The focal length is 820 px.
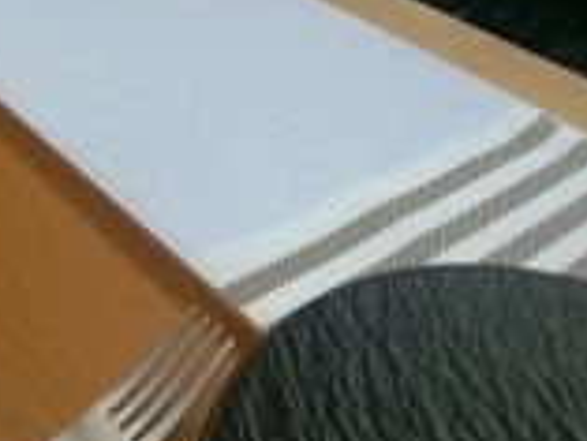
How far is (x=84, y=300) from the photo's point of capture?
276 mm

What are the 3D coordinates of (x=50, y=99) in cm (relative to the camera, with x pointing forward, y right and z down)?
(37.9, -11.7, -5.9)

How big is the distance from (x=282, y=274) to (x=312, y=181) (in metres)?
0.065

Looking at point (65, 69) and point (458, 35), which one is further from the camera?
point (458, 35)

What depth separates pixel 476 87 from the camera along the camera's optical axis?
449mm

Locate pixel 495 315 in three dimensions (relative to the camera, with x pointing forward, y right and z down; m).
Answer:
(0.270, 0.063, 0.030)

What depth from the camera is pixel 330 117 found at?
40.4 cm

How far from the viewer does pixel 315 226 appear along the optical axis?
33.1 cm

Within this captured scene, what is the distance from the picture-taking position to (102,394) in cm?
24.7

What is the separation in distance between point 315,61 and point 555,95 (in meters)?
0.138

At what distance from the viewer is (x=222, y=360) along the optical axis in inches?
10.32

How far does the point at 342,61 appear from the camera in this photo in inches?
17.82

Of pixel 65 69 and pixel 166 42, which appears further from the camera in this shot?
pixel 166 42

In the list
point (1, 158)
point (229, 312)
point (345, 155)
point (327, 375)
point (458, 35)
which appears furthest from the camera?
point (458, 35)

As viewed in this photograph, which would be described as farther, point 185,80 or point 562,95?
point 562,95

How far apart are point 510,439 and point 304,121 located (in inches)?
7.77

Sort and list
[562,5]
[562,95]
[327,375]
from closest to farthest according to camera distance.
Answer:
[327,375], [562,95], [562,5]

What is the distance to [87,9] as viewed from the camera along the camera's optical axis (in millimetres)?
464

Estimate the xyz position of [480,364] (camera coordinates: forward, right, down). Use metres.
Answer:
(0.258, 0.056, 0.044)

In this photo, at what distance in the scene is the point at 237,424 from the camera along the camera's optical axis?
212 millimetres

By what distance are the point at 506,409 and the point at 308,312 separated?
6.4 cm

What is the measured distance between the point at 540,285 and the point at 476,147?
0.132 metres

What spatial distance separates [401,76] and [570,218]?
13.0 centimetres
